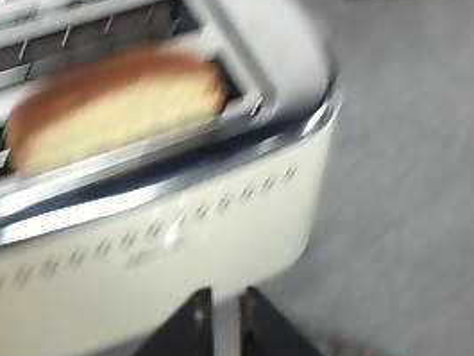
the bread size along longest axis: 105 millimetres
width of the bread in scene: 41 millimetres
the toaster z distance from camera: 381 millimetres
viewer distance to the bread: 369 millimetres
